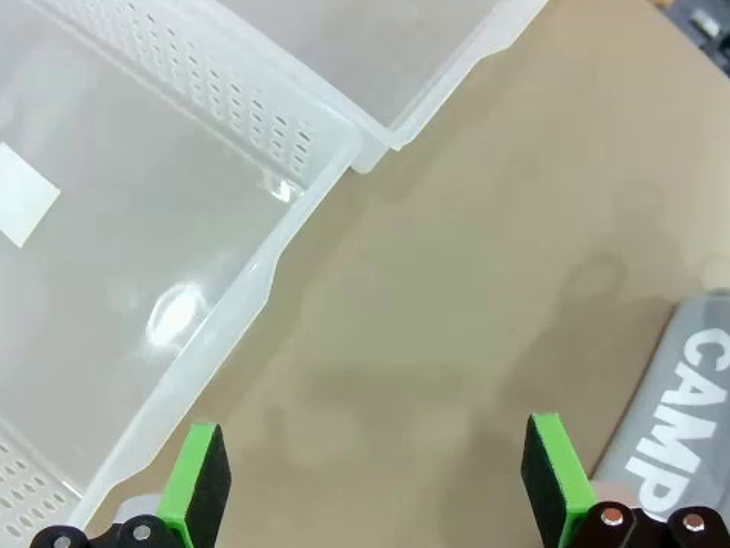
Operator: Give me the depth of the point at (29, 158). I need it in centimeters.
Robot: 24.7 cm
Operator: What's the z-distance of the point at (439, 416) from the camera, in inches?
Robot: 10.4 in
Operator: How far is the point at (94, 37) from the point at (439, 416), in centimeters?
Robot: 26.9 cm
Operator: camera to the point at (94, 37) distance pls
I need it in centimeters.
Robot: 26.0 cm
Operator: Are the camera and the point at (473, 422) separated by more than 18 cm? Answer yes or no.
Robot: yes
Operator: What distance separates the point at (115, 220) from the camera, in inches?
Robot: 9.8 in
